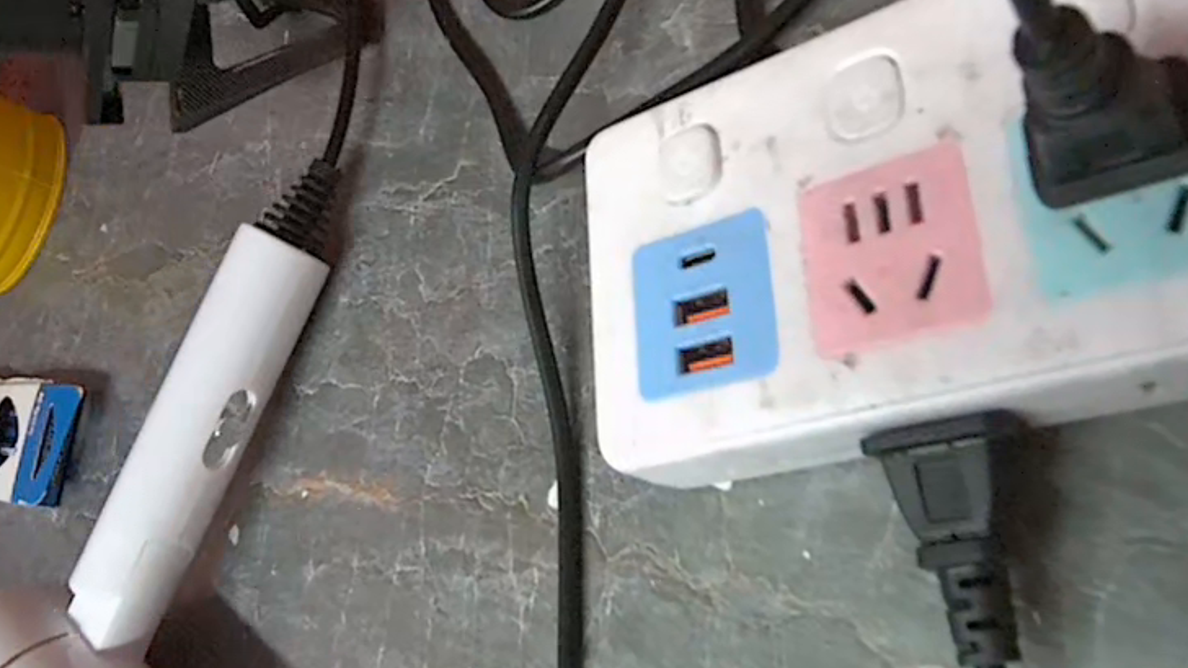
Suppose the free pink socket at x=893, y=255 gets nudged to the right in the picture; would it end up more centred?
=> no
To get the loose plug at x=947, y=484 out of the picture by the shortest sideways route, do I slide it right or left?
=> right
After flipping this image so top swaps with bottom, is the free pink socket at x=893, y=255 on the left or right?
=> right
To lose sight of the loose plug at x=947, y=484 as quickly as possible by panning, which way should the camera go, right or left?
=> left
